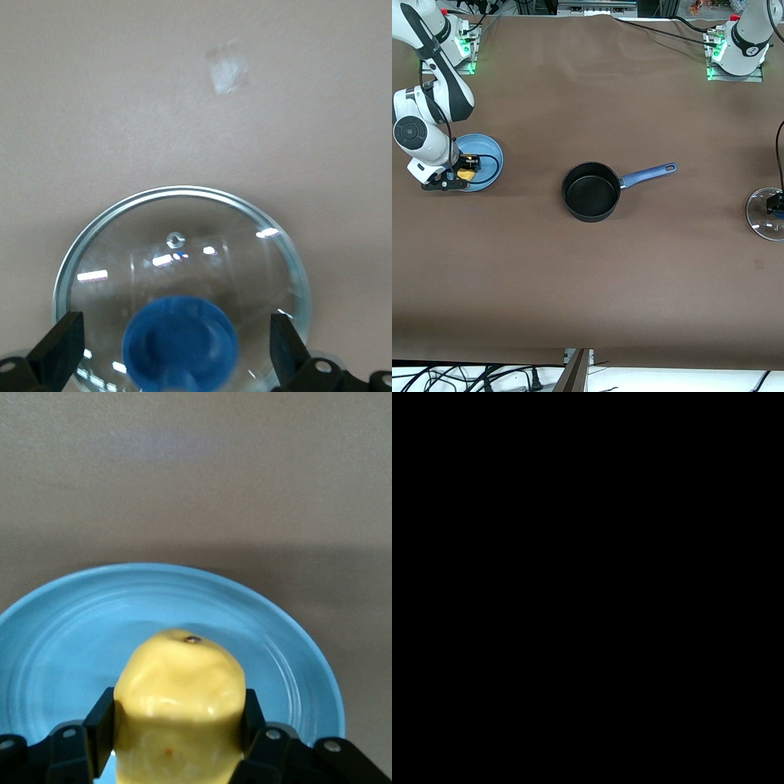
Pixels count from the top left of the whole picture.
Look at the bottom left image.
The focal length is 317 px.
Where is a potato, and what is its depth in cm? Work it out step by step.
Pixel: (179, 706)
Edge pixels: (114, 706), (244, 706)
Size in the image = 244 - 114 = 130 px
Real size: about 5.5 cm
Depth = focal length * real size / size in the image = 317 * 5.5 / 130 = 13.4 cm
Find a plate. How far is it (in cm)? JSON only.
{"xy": [38, 645], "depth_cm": 16.3}
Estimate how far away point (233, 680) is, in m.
0.129
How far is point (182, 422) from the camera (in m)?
0.142
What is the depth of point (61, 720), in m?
0.180
